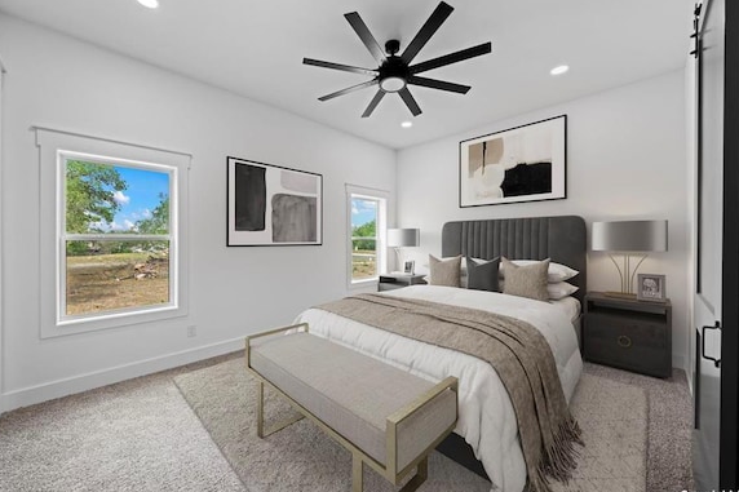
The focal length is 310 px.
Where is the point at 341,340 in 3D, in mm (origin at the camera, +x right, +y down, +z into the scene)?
(-213, 692, 2318)

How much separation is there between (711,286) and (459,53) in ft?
5.83

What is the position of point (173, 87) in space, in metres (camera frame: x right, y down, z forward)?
(-1.94, -1.58, 2.95)

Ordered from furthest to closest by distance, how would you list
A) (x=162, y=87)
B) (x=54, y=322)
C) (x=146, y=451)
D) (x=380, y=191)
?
(x=380, y=191), (x=162, y=87), (x=54, y=322), (x=146, y=451)

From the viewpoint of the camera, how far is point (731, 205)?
3.35 ft

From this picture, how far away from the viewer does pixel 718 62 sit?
50.7 inches

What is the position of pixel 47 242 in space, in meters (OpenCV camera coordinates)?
(-2.56, -0.03, 2.33)

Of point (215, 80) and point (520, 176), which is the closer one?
point (215, 80)

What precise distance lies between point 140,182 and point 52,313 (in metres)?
1.29

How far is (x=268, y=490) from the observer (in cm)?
160

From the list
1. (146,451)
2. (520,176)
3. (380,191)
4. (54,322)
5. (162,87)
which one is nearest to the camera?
(146,451)

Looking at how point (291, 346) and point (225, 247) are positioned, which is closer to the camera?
point (291, 346)

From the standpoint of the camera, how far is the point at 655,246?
2905 mm

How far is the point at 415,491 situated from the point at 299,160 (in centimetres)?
358

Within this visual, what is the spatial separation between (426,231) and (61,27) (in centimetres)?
463

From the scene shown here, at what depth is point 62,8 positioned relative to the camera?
2.08 meters

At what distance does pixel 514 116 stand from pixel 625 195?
1.55 meters

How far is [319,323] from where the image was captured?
254 cm

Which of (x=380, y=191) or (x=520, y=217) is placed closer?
(x=520, y=217)

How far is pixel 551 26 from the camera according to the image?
94.2 inches

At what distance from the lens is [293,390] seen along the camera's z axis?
5.76 ft

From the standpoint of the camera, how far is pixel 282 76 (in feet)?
10.0

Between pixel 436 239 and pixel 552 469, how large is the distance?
3516 mm
